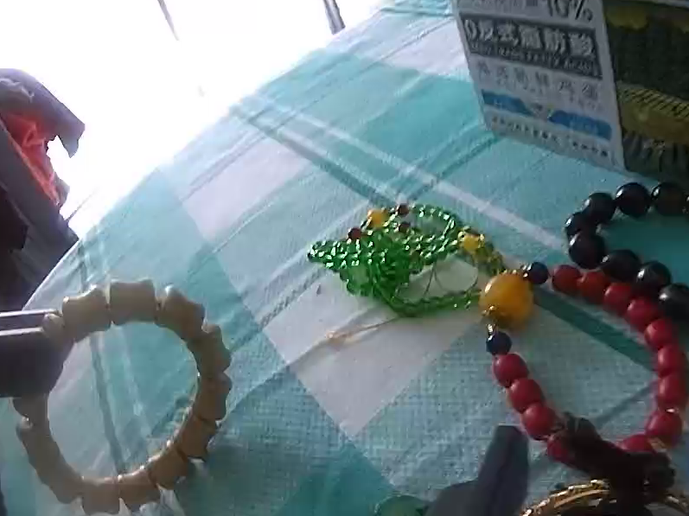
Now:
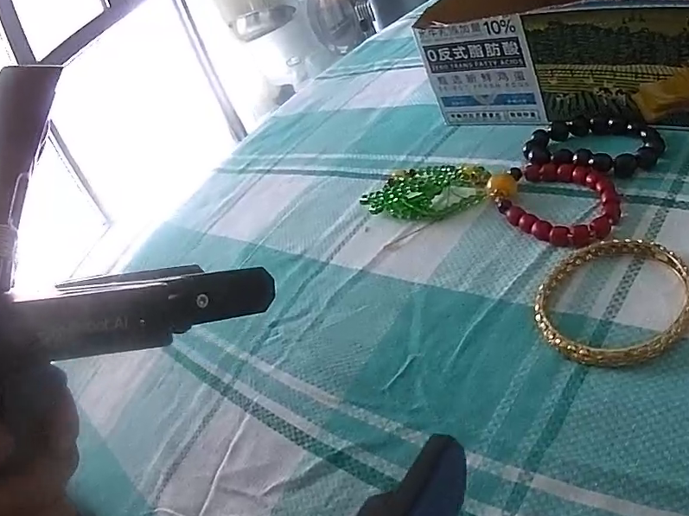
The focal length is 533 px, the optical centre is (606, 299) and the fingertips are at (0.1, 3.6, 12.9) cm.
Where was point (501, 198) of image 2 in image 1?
[496, 327]
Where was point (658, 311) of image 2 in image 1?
out of view
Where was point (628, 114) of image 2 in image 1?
out of view
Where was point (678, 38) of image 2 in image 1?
out of view
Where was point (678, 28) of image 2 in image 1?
out of view
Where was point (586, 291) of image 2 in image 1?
out of view
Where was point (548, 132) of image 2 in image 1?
[615, 199]
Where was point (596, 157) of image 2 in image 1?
[674, 291]
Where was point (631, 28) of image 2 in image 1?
out of view
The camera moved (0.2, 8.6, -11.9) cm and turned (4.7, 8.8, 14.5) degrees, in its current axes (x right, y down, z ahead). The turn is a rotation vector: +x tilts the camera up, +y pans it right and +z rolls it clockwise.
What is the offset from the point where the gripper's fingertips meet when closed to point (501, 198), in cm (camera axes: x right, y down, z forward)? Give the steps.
Same point in image 1: (496, 327)
Lens distortion: small
Without the rotation = (496, 327) rotated by (-4.7, -8.8, -14.5) degrees = (423, 412)
Parallax in y = 412 - 198 = 214 px
Pixels from centre = 412 - 299 = 113 px
Depth = (focal length × move down - pixels from centre × move ahead) / parallax = (533 × 8.6 - 113 × (-11.9)) / 214 = (4583.8 - (-1344.7)) / 214 = 5928.5 / 214 = 27.7 cm
Right of the camera ≈ -5.6 cm
Down from the camera ≈ -5.4 cm
Offset = (right, down, depth) - fingertips = (-5.6, -5.4, 27.7) - (0.1, 3.6, 12.9) = (-5.7, -9.0, 14.8) cm
Between the fingers? no
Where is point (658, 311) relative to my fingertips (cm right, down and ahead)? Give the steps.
Same point in image 1: out of view, so can't triangulate
Estimated depth ≈ 21.8 cm
Right of the camera = (x - centre x) × depth / focal length = (658 - 606) × 21.8 / 533 = 2.1 cm
Down from the camera = (y - centre y) × depth / focal length = (311 - 299) × 21.8 / 533 = 0.5 cm
Offset = (right, down, depth) - fingertips = (2.1, 0.5, 21.8) - (0.1, 3.6, 12.9) = (2.0, -3.1, 8.9) cm
Between the fingers? no
